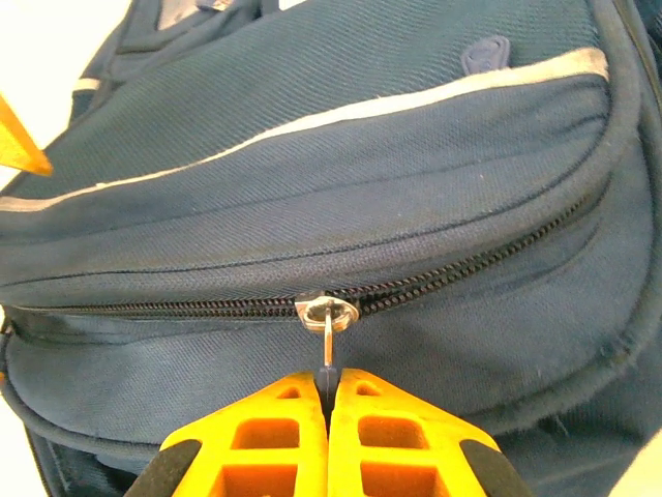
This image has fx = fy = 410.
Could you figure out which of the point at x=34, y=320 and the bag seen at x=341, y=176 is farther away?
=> point at x=34, y=320
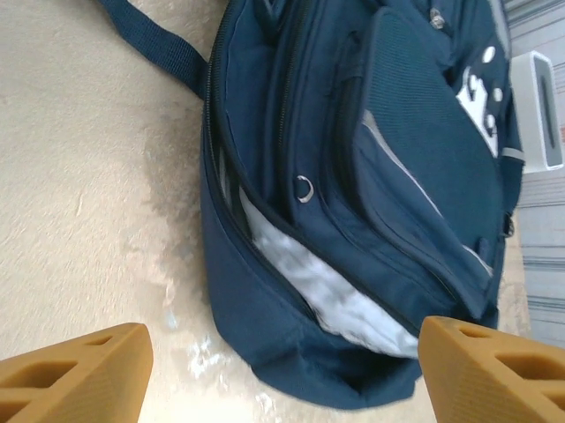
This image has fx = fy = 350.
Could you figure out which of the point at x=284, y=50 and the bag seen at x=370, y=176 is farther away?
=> point at x=284, y=50
